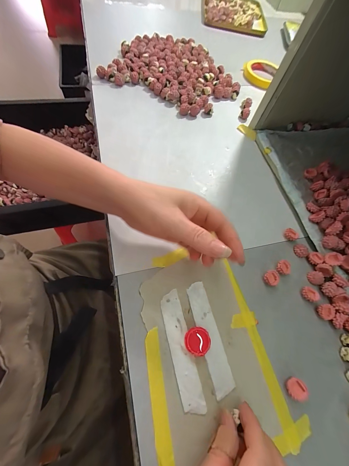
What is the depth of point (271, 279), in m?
0.25
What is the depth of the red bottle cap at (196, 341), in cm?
21.3
